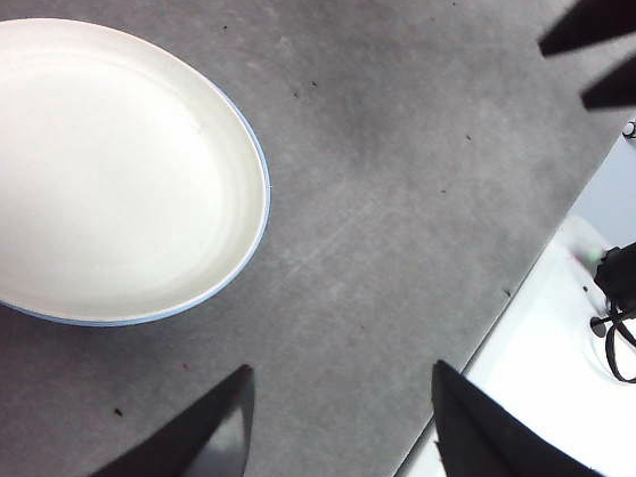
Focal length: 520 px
Align with the white plate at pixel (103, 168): left or right?
left
How far must the jaws travel forward to reach the level of the white plate? Use centimetres. Number only.
22.1
